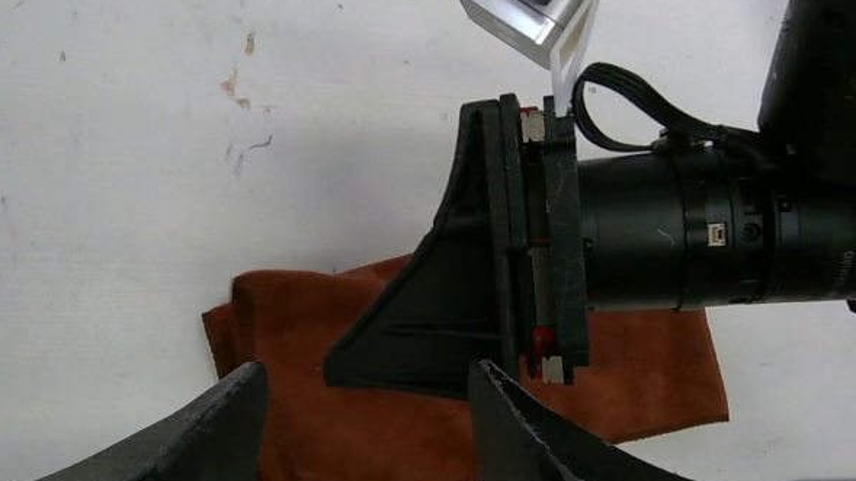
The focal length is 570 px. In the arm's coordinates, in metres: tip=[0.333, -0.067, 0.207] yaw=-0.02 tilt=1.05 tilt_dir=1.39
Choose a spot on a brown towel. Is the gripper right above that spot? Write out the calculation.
Brown towel: pixel (348, 452)
Where the gripper would land: (293, 375)
Offset right in the picture ~ 0.031 m
Offset up in the picture ~ -0.043 m
Picture right, in the arm's axes = (cos(yaw), sin(yaw)) = (cos(-0.02), sin(-0.02)) = (1.000, -0.020)
Picture up, in the arm's axes = (-sin(yaw), cos(yaw)) = (0.020, 1.000)
Move = offset right * picture right + offset up * picture up = 0.031 * (1.000, -0.020) + (-0.043) * (0.020, 1.000) = (0.030, -0.044) m
Target = tip + move = (0.333, -0.067) + (0.030, -0.044) = (0.363, -0.111) m
Length of the move = sqrt(0.030**2 + (-0.044)**2) = 0.053 m
Lined up (within 0.02 m)? 0.053 >= 0.02, so no
